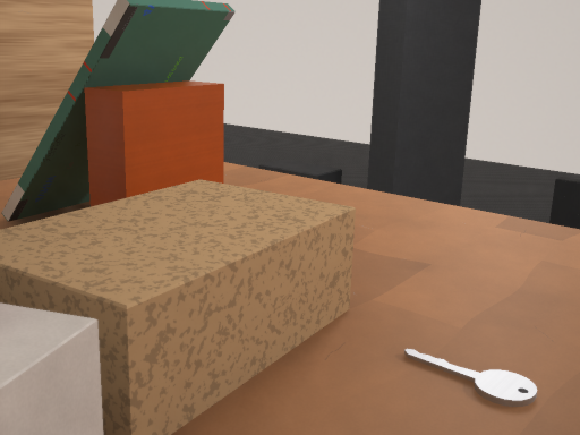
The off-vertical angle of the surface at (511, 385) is 90°.
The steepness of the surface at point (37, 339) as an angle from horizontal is 0°.
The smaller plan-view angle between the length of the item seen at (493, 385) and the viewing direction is 60°.
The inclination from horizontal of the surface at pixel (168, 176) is 90°.
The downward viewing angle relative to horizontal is 16°.
